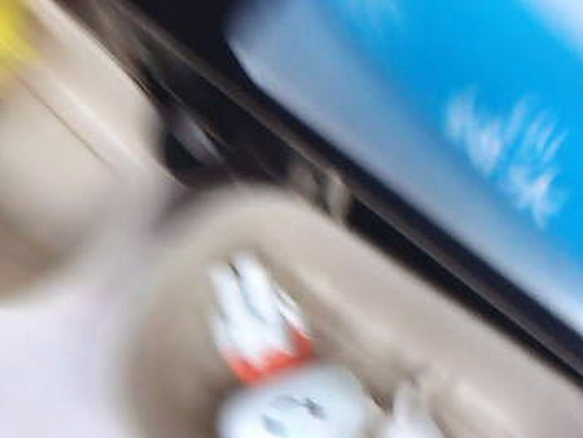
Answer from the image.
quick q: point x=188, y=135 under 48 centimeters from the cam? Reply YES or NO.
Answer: YES
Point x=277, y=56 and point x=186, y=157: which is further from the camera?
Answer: Point x=186, y=157
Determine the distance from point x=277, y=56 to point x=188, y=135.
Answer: 7.1 centimeters
